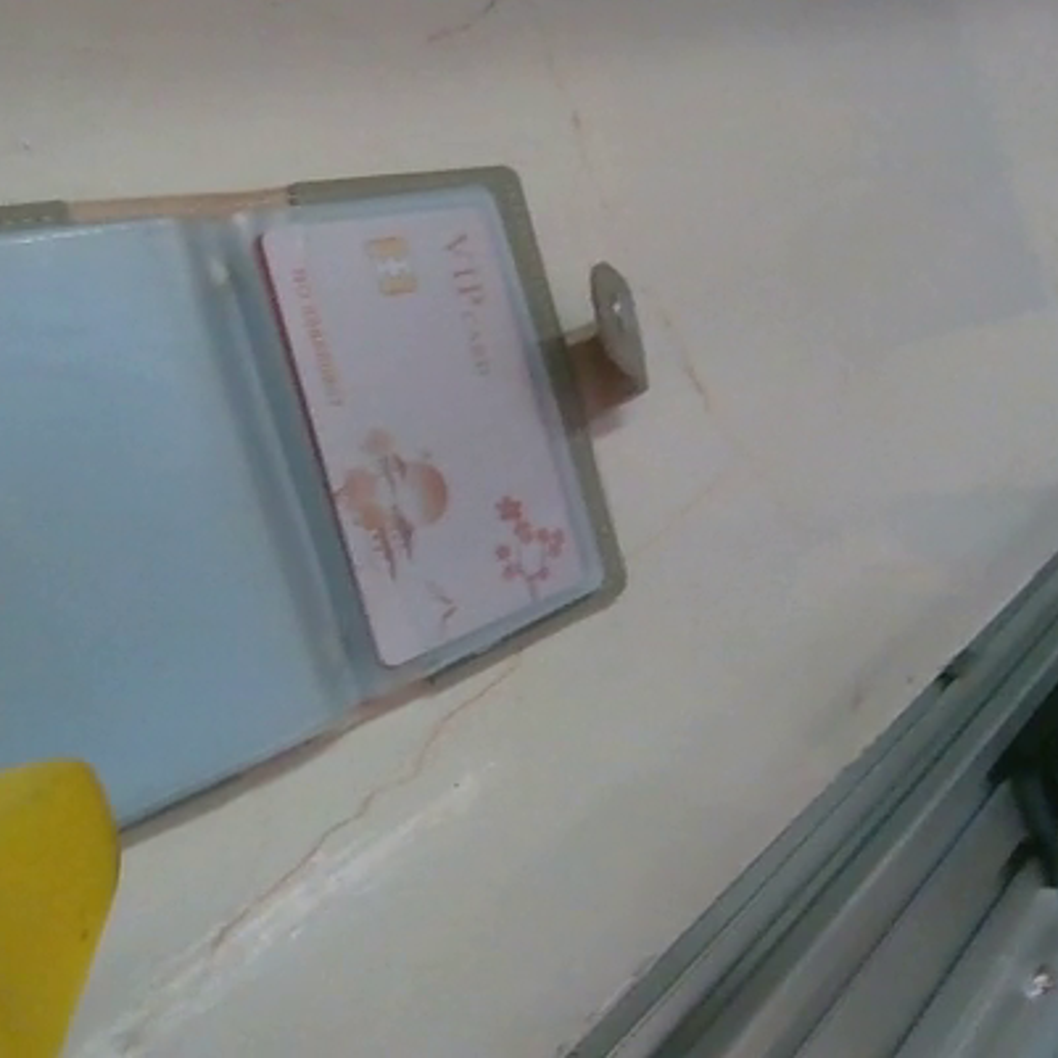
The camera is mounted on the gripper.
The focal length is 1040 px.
If this photo were printed on thin paper and viewed from the front, which side would the card holder at <117, 542> be on, left or right?
Answer: Left
Suppose you trimmed away the left half of the picture. Would most of the card holder at <117, 542> remain?
Answer: No
